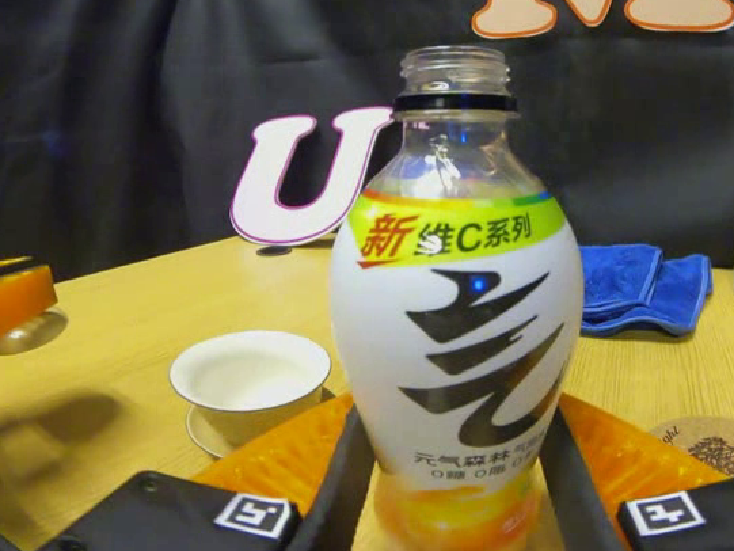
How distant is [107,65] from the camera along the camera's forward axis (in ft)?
2.33

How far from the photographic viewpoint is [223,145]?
2.937 ft

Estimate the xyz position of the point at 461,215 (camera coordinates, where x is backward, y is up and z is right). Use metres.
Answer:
(-0.082, 0.013, 0.018)

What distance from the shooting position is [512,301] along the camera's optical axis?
0.08m

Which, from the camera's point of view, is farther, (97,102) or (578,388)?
(97,102)

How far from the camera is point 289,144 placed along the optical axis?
84.5 cm

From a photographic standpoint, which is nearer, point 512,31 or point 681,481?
point 681,481

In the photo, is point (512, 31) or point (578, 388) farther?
point (512, 31)

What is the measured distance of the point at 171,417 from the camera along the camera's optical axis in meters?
0.29

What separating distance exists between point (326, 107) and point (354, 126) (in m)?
0.08

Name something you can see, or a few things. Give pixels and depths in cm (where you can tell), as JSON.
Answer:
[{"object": "water bottle", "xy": [455, 319]}, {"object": "teacup", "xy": [251, 377], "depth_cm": 26.4}, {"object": "round cork coaster", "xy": [719, 448], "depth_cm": 18.4}]

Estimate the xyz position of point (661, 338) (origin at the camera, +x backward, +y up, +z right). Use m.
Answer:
(-0.342, -0.080, 0.271)

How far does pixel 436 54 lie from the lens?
0.09 metres

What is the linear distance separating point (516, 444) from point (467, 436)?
0.65 inches

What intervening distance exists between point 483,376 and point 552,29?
61.6 cm

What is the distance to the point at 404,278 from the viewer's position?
84 millimetres

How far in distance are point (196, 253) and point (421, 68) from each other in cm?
75.1

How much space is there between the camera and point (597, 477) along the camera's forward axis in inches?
3.41
